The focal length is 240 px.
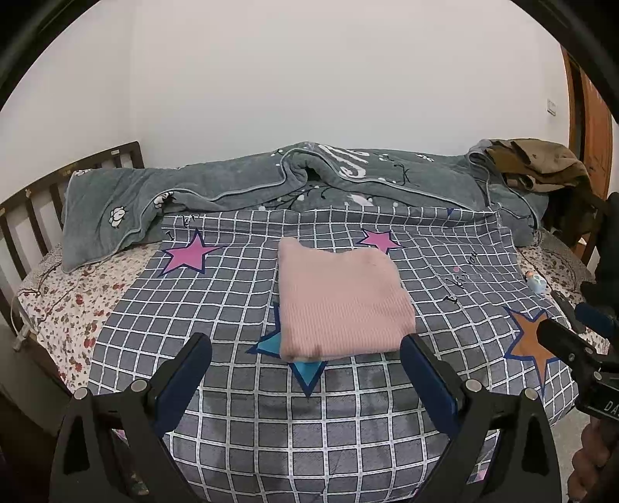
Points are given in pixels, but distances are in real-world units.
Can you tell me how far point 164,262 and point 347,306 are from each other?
0.449 metres

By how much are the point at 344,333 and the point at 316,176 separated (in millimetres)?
505

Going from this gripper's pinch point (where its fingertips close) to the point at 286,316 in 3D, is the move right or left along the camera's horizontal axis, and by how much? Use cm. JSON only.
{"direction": "left", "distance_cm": 2.6}

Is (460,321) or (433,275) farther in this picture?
(433,275)

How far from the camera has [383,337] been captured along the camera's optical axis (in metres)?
0.281

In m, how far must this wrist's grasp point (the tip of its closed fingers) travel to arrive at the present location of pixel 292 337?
0.166

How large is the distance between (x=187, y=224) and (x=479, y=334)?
0.692 metres

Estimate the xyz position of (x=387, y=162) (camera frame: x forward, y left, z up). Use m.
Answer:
(0.703, -0.272, 0.355)

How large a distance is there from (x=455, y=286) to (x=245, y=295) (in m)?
0.413

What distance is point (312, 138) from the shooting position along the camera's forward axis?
0.895 meters

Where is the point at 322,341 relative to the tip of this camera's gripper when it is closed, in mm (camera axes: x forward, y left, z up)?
(153, -21, -53)

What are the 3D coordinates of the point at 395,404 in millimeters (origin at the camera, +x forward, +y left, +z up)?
(255, -115, -174)

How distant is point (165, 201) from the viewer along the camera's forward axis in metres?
0.564

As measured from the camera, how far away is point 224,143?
91.8cm

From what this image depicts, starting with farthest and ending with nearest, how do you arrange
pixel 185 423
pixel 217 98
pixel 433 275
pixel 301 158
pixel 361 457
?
pixel 217 98
pixel 301 158
pixel 433 275
pixel 185 423
pixel 361 457

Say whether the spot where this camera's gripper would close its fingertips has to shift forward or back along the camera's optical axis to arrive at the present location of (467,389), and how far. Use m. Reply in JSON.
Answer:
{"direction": "back", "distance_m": 0.069}

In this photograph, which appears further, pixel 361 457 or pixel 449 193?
pixel 449 193

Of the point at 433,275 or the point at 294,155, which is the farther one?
the point at 294,155

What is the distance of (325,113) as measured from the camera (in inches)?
32.63

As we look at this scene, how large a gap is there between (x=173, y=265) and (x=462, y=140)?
122.4cm

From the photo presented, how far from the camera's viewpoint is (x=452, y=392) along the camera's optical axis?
0.206 ft

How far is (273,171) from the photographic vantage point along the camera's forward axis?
64.9 centimetres

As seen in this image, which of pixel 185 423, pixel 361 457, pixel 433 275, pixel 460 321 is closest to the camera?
pixel 361 457

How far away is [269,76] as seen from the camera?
2.436 ft

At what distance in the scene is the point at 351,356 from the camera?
1.009ft

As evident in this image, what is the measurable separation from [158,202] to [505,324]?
0.847 m

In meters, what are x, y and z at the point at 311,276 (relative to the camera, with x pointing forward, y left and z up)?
(0.379, -0.009, -0.012)
